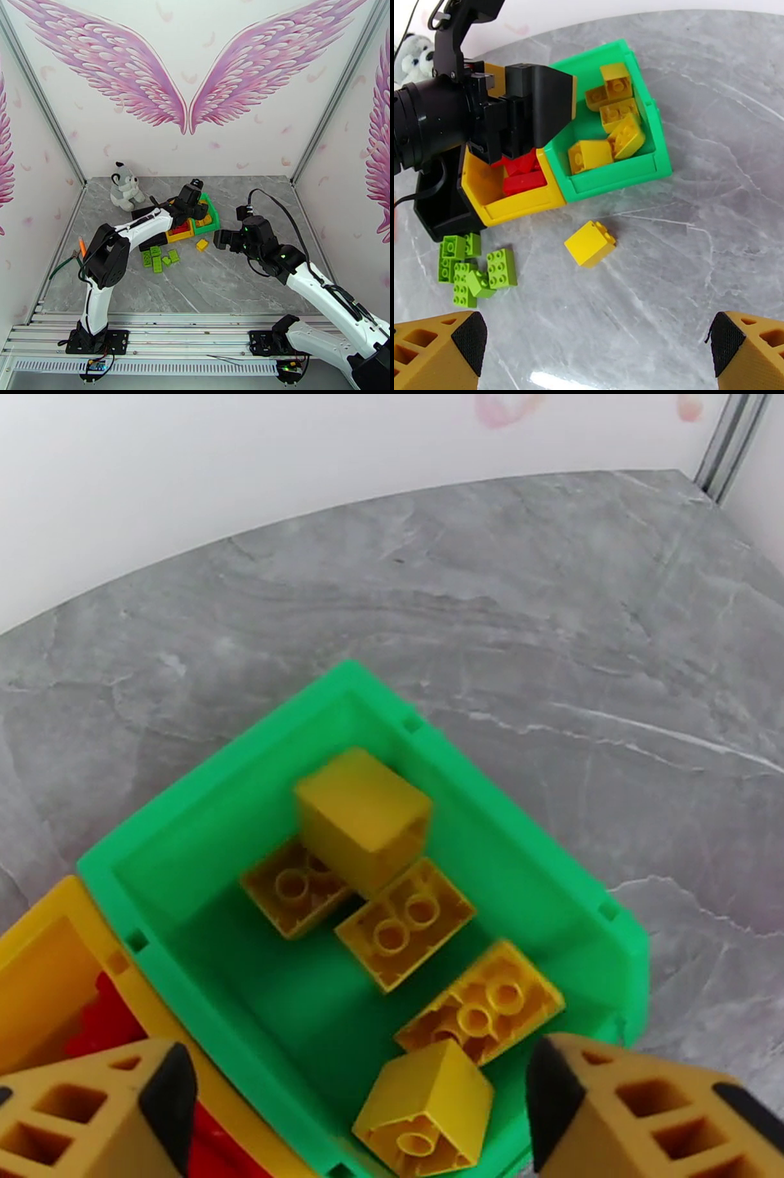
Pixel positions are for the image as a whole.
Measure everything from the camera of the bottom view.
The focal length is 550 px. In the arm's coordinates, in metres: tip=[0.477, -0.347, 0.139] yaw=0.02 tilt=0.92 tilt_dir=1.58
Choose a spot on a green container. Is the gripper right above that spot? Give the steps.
Green container: pixel (251, 783)
Spot straight below the gripper: (359, 1049)
Gap right in the image ≈ -0.039 m
Gap up in the image ≈ 0.087 m
Image right, in the arm's axes = (cos(yaw), sin(yaw)) = (cos(0.02), sin(0.02)) = (1.000, 0.020)
Image up, in the arm's axes = (-sin(yaw), cos(yaw)) = (-0.020, 1.000)
Move = gap right * image right + gap up * image up = -0.039 * (1.000, 0.020) + 0.087 * (-0.020, 1.000) = (-0.041, 0.086) m
Goal = tip + move = (0.477, -0.347) + (-0.041, 0.086) = (0.436, -0.261) m
Distance to move = sqrt((-0.041)^2 + 0.086^2) = 0.095 m
Lined up (within 0.02 m)? 0.095 >= 0.02, so no
